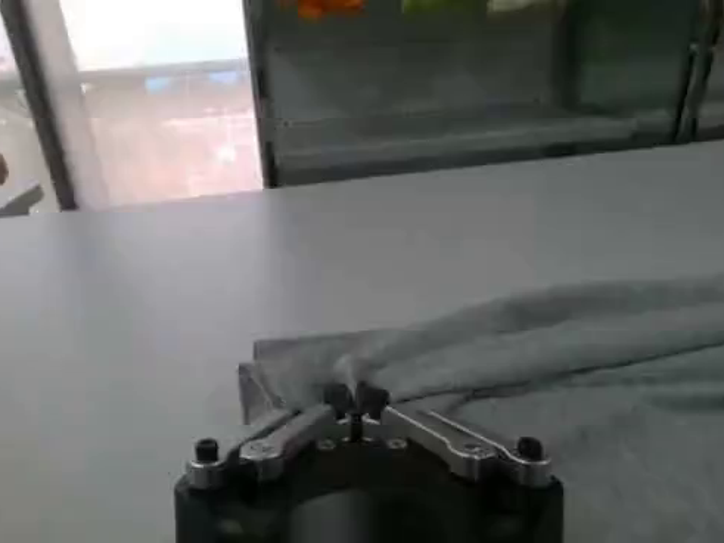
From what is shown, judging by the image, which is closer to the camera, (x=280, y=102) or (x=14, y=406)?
(x=14, y=406)

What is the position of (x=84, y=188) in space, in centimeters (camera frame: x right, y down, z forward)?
(-99.0, -29.7, 165.8)

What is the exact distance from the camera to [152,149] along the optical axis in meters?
1.646

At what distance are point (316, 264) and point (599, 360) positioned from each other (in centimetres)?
20.7

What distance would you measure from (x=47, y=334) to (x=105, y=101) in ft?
5.095

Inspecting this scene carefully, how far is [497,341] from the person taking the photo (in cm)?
27.3

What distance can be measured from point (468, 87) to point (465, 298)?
4.552 feet

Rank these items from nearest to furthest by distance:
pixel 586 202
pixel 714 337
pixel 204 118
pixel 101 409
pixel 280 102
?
pixel 101 409 → pixel 714 337 → pixel 586 202 → pixel 280 102 → pixel 204 118

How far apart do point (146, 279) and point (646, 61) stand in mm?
1764

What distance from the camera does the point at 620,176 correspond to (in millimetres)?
572

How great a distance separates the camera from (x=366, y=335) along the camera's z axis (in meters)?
0.274

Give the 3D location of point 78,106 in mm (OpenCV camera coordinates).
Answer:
(-951, -552, 1557)

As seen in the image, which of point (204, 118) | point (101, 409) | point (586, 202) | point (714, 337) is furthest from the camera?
point (204, 118)

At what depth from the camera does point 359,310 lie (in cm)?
31.0

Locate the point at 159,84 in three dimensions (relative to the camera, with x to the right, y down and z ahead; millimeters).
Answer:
(-674, -620, 1570)

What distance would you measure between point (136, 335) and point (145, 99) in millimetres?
1546

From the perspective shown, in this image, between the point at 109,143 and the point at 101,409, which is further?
the point at 109,143

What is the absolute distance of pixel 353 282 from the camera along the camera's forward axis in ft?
1.147

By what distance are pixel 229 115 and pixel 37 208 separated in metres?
0.774

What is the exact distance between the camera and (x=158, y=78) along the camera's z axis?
1.564 metres

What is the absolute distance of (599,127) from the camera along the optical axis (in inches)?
49.67

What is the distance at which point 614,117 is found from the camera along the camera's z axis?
1341mm
